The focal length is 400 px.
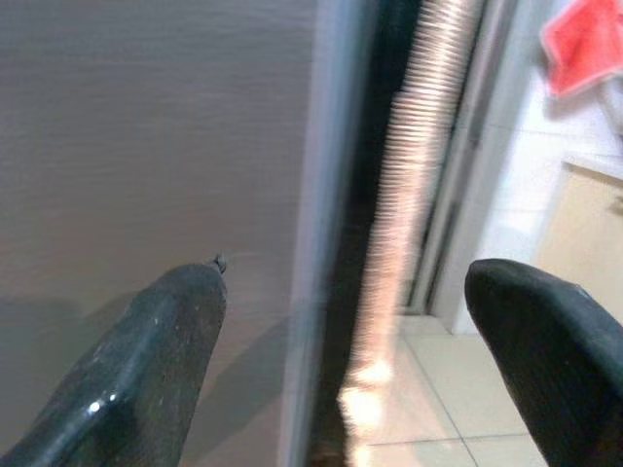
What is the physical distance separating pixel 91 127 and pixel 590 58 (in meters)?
1.310

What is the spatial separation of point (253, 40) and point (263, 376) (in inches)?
4.34

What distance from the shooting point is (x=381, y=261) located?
132 mm

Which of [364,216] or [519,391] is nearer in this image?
[519,391]

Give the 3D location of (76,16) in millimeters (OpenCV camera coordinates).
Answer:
(-52, -48, 89)

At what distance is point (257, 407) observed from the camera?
0.152 meters

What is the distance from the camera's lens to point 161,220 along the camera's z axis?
11.2cm

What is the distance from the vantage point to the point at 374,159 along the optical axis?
0.117m

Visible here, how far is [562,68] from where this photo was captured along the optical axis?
107.9 cm

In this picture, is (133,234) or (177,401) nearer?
(177,401)

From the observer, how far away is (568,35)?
105.6 centimetres

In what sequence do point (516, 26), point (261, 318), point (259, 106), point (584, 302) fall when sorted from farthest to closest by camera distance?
point (516, 26) → point (261, 318) → point (259, 106) → point (584, 302)

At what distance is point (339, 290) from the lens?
0.440ft

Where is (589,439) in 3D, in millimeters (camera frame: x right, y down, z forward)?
(42, 31, 60)

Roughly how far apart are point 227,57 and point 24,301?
0.092m

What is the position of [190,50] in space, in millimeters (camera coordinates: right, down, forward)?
(-29, -44, 95)

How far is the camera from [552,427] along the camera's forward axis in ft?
0.222

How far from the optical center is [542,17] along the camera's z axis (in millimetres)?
1097

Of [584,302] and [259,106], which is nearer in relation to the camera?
[584,302]

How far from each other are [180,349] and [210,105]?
0.061 m

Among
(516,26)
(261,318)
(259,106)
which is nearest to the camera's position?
(259,106)

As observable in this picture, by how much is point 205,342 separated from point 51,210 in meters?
0.061
